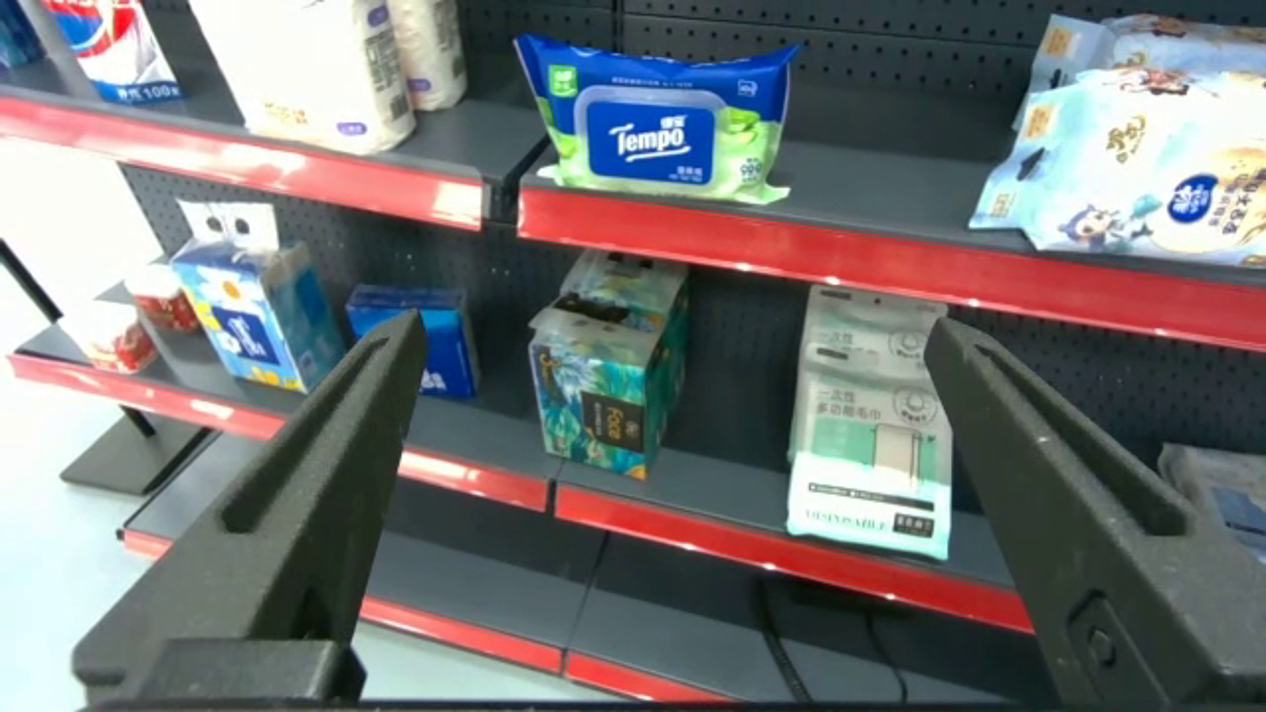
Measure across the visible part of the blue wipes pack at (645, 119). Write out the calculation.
Physical span ≈ 18.0 cm
Endpoints: (542, 115), (783, 125)
Apparent span = √((783 - 542)² + (125 - 115)²) = 241 px
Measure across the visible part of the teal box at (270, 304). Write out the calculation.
Physical span ≈ 14.8 cm
Endpoints: (211, 336), (318, 280)
Apparent span = √((318 - 211)² + (336 - 280)²) = 121 px
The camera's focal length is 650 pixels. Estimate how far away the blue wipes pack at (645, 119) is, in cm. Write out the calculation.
Distance = focal length · physical span / apparent span = 650 · 18.0 / 241 = 48.5 cm
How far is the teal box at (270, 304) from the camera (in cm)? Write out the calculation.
Distance = focal length · physical span / apparent span = 650 · 14.8 / 121 = 79.5 cm
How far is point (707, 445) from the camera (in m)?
0.828
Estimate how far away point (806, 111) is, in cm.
64.2
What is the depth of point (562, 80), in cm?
47.6
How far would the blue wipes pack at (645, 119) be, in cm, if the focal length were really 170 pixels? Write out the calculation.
Distance = focal length · physical span / apparent span = 170 · 18.0 / 241 = 12.7 cm
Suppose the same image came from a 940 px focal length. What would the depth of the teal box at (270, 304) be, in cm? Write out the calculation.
Distance = focal length · physical span / apparent span = 940 · 14.8 / 121 = 115.0 cm
